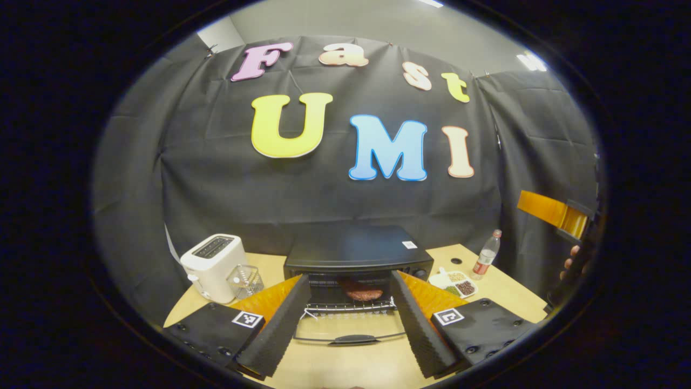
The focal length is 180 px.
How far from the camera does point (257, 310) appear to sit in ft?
0.242

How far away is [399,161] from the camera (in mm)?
709

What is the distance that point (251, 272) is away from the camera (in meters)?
0.426

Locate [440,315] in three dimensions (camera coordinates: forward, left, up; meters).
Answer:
(0.060, -0.050, -0.071)

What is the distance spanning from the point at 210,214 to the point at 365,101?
2.913 ft

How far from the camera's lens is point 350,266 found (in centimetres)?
33.5

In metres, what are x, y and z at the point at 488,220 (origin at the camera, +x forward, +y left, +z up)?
(0.729, -0.808, -0.143)

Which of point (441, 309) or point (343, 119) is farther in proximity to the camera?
point (343, 119)

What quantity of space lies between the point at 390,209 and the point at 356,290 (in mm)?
445

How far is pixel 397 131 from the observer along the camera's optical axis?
2.218 feet

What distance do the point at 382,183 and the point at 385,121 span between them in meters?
0.309

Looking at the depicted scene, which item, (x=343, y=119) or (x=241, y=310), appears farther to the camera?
(x=343, y=119)

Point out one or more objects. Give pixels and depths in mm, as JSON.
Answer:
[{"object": "food", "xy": [361, 292], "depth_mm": 368}, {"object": "oven", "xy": [358, 258], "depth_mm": 367}]

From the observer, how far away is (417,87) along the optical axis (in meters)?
0.631

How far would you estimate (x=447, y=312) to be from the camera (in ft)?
0.200

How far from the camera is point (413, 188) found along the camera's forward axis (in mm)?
726

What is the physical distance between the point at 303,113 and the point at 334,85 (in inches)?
8.04

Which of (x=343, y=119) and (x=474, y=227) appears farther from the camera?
(x=474, y=227)
